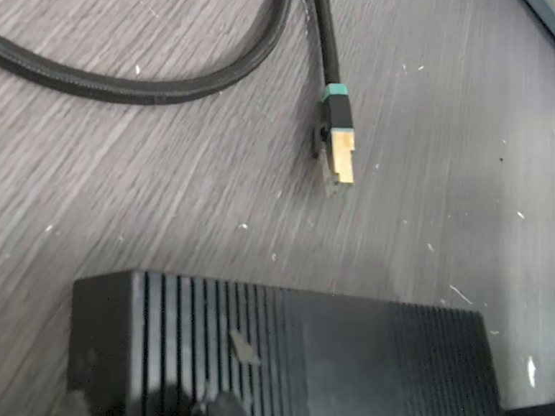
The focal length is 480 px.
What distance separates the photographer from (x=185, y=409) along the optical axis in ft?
0.31

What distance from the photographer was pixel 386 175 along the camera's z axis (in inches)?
9.03

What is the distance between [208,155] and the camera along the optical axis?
0.16 meters

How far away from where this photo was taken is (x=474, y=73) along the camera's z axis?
1.085ft

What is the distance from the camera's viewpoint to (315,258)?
0.18 meters

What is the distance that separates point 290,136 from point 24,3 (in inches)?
4.14

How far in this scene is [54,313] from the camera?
0.354ft

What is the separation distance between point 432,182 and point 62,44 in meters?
0.19

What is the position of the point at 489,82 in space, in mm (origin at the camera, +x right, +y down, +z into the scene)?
(126, -76, 343)

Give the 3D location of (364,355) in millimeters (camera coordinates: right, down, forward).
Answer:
(20, 35, 142)

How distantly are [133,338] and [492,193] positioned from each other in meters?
0.25

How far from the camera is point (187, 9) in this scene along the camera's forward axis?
0.537ft

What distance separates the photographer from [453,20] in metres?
0.33

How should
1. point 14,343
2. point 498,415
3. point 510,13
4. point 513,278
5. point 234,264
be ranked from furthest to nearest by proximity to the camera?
point 510,13 → point 513,278 → point 498,415 → point 234,264 → point 14,343

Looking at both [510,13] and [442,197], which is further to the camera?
[510,13]

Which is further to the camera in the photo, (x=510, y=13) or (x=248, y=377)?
(x=510, y=13)

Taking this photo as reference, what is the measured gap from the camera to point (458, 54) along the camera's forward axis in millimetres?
322

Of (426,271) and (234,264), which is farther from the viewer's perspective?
(426,271)

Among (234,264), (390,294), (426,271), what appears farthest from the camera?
(426,271)

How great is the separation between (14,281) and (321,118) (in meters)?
0.14

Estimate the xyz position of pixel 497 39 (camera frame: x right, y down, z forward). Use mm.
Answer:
(145, -112, 376)

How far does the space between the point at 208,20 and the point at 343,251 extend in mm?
94
